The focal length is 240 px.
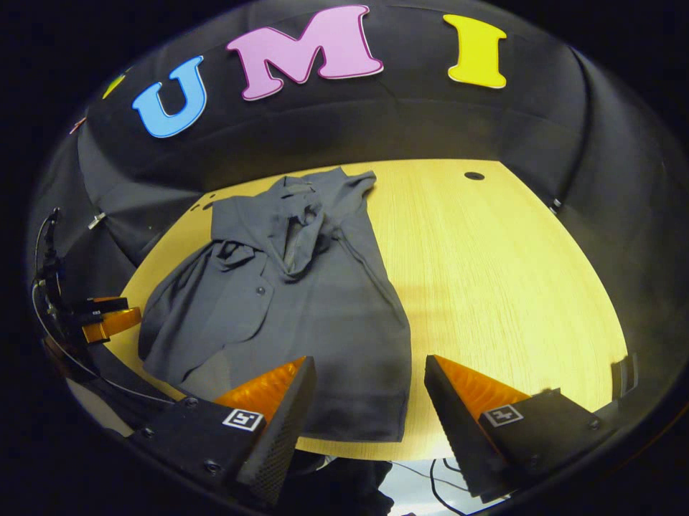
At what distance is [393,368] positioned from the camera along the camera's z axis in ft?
0.674

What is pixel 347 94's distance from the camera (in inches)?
17.26

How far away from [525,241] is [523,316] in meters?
0.165

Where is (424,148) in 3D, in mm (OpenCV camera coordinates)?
(224, -364, 572)

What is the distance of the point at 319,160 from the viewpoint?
649mm

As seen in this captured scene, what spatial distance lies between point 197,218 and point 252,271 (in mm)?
480

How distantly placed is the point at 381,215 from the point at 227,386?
0.406 m

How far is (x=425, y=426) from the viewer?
15.1 cm

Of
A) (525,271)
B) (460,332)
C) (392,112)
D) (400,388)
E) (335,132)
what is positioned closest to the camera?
(400,388)

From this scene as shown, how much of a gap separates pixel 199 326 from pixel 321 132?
1.956ft

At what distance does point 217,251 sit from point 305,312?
238mm

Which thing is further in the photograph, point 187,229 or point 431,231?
point 187,229

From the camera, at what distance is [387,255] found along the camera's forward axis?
0.342m

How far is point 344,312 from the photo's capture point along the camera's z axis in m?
0.274

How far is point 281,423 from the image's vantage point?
0.069m

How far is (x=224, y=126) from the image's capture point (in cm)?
50.9

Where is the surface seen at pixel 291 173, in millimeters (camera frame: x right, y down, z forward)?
(-179, -315, 697)

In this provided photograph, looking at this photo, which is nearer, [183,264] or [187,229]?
[183,264]

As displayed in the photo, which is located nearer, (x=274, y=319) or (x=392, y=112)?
(x=274, y=319)

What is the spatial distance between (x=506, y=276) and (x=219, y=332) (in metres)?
0.409

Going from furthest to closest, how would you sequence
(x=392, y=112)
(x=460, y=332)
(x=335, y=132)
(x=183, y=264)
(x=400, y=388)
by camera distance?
(x=335, y=132) → (x=392, y=112) → (x=183, y=264) → (x=460, y=332) → (x=400, y=388)

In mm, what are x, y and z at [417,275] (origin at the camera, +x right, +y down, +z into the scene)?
(97, 27, 297)

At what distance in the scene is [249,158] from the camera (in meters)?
0.634
